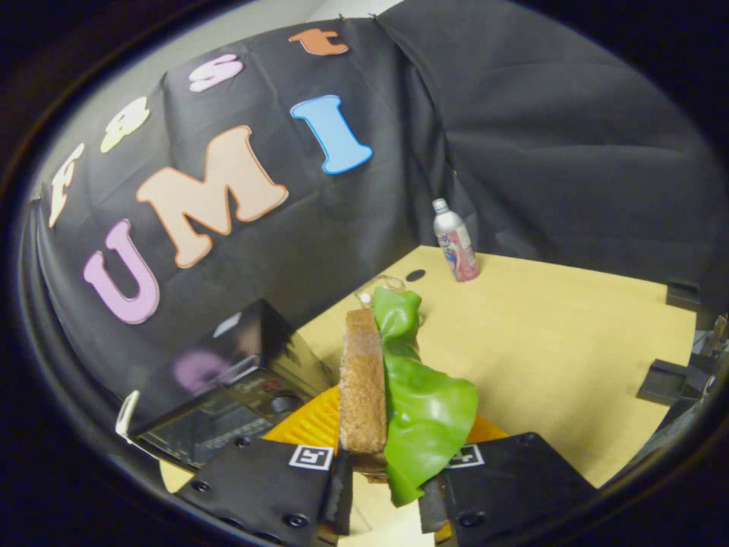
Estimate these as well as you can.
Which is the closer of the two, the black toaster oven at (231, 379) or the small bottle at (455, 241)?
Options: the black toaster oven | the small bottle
the black toaster oven

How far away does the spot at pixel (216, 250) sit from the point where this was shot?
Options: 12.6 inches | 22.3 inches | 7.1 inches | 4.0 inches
22.3 inches

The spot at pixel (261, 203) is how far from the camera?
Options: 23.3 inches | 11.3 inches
23.3 inches

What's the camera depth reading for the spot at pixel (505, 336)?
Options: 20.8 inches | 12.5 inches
12.5 inches

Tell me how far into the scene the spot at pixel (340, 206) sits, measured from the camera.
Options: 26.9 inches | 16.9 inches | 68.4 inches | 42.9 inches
26.9 inches

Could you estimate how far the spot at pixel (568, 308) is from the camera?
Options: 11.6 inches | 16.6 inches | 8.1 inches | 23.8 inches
11.6 inches

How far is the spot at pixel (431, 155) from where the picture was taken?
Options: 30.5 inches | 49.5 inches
30.5 inches

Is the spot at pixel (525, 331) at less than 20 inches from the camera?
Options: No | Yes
Yes

